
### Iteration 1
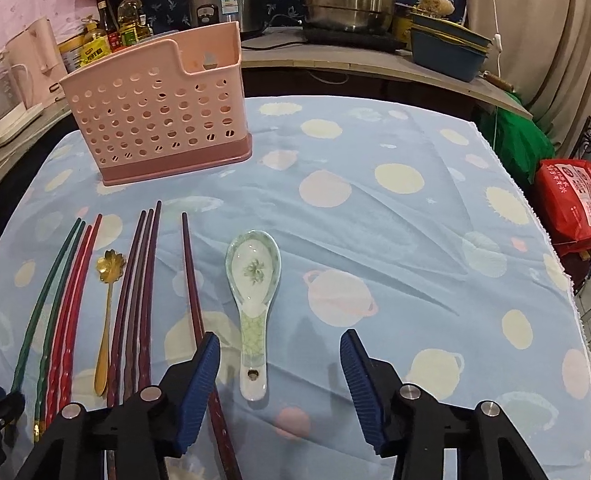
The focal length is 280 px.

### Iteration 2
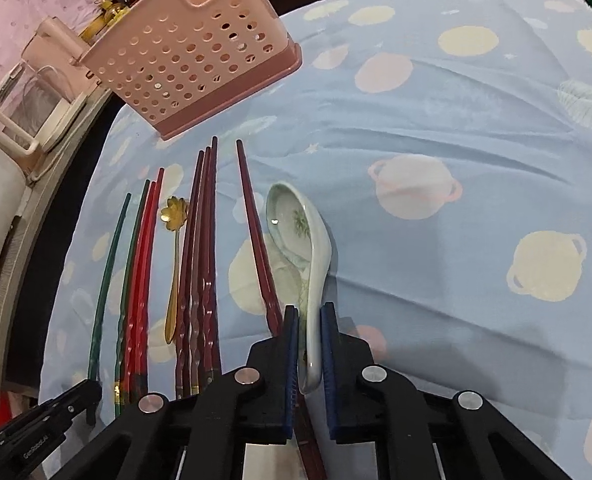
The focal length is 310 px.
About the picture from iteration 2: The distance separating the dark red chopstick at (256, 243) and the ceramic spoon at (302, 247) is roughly 34 mm.
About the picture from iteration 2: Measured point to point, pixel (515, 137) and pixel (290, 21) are 328 mm apart.
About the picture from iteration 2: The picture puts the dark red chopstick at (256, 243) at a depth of 184 mm.
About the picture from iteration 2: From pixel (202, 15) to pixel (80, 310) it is 308 mm.
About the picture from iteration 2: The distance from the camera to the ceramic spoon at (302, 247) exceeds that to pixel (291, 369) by 83 mm.
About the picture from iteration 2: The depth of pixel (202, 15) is 205 mm.
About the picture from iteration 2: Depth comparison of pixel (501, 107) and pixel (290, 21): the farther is pixel (290, 21).
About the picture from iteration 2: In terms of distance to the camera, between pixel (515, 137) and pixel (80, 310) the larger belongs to pixel (80, 310).
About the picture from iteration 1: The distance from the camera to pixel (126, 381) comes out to 140 mm.
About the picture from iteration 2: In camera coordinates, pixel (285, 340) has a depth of 94 mm.
